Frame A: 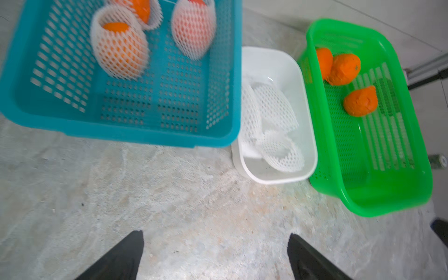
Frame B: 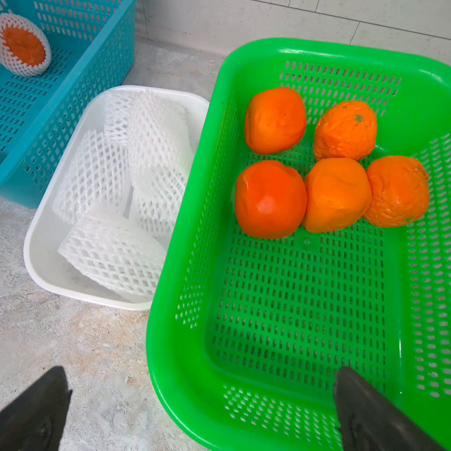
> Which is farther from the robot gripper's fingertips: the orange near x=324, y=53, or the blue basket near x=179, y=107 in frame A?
the orange
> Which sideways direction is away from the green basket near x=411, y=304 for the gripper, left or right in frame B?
left
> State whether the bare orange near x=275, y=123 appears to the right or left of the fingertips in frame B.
right
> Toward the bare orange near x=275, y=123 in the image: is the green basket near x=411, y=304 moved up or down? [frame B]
up
